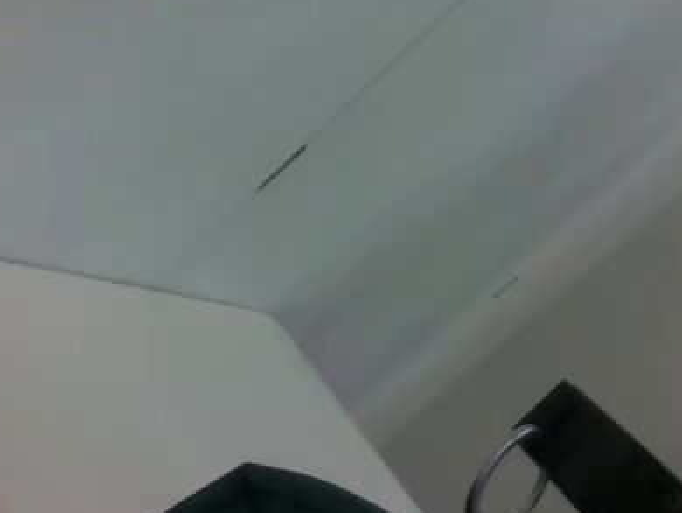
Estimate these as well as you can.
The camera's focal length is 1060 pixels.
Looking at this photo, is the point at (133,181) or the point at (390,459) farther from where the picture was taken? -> The point at (390,459)
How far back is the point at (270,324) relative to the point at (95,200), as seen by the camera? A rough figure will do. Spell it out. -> Thirty-three centimetres
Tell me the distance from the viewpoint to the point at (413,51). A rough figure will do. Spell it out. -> Sixty-seven centimetres
